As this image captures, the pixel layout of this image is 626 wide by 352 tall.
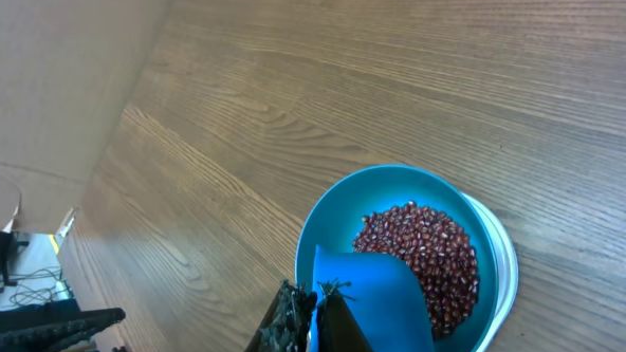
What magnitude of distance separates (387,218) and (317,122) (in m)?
0.19

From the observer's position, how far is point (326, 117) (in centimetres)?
46.5

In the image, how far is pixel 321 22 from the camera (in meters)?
0.52

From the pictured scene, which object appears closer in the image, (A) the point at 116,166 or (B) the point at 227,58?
(B) the point at 227,58

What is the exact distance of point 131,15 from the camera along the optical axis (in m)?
0.79

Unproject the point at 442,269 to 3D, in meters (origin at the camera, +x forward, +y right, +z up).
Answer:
(0.287, 0.110, -0.079)

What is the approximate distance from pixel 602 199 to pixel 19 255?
405.0 cm

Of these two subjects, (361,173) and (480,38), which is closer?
(361,173)

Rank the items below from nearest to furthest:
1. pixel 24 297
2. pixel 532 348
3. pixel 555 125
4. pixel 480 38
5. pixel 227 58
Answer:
pixel 532 348 < pixel 555 125 < pixel 480 38 < pixel 227 58 < pixel 24 297

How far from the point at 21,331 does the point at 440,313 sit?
11.55 inches

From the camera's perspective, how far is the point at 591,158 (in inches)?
11.31

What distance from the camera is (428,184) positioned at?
28.3cm

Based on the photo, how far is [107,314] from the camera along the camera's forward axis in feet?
0.78

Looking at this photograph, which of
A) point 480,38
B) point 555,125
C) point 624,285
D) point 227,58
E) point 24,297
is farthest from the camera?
point 24,297

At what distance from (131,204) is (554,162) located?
724mm

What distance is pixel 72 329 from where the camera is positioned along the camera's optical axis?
0.765 ft

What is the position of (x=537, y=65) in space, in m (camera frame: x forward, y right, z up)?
(0.329, 0.219, 0.108)

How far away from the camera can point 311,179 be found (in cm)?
45.4

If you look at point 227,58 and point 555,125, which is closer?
point 555,125

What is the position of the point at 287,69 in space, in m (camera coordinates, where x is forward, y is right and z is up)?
(0.534, -0.040, 0.165)

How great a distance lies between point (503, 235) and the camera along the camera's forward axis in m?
0.29

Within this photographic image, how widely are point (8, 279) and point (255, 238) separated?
3.71m

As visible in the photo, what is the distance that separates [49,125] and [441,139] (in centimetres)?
84.0
